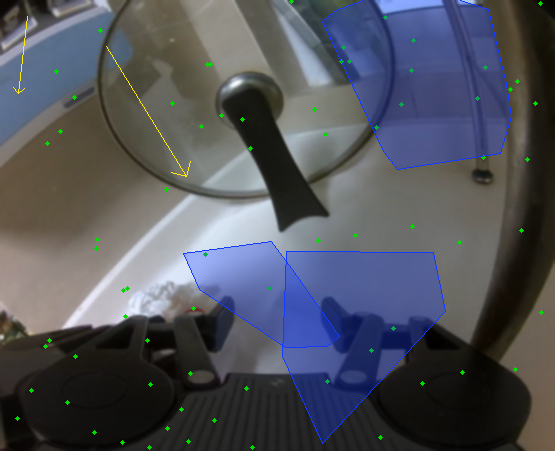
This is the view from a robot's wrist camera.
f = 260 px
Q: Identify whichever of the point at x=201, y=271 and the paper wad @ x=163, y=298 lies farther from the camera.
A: point at x=201, y=271
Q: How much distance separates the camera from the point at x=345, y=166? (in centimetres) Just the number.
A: 34.6
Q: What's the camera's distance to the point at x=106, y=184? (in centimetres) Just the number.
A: 27.2
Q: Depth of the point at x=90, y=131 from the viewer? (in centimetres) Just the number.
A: 24.2
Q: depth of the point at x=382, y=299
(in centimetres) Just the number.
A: 17.6
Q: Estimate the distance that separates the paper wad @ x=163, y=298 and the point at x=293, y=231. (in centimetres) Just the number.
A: 15.9
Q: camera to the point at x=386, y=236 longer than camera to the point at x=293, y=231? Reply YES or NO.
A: NO.
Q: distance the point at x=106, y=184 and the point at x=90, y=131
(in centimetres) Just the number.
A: 7.4
